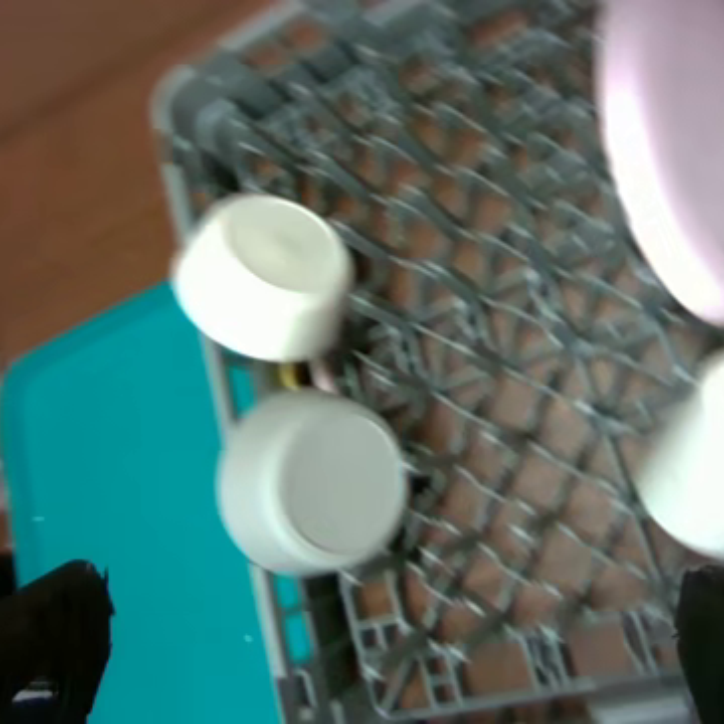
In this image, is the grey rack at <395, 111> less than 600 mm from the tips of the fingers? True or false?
true
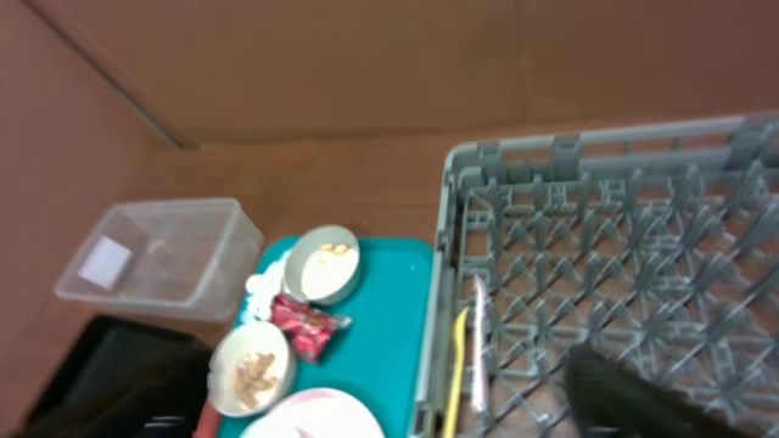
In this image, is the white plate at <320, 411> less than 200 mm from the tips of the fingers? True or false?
false
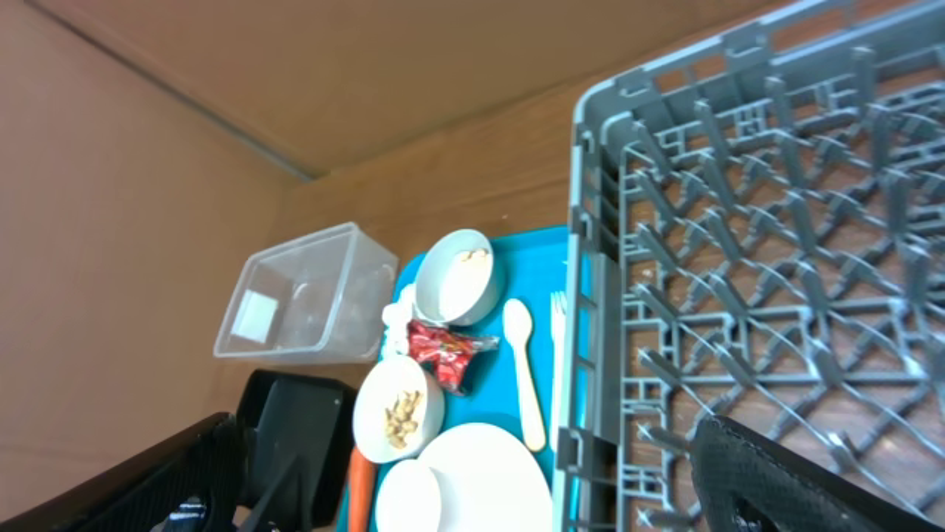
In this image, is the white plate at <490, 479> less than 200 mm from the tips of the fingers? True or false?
false
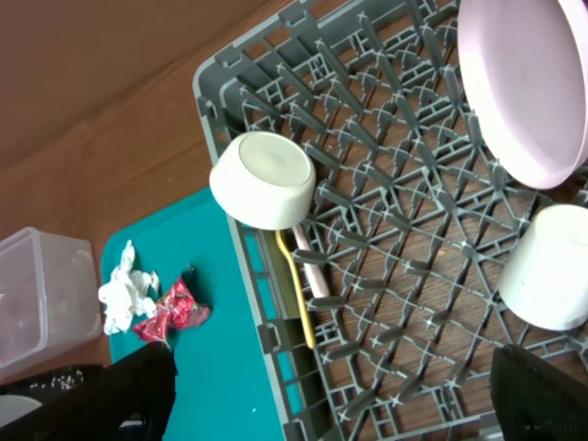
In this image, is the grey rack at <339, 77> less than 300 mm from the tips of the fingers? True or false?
false
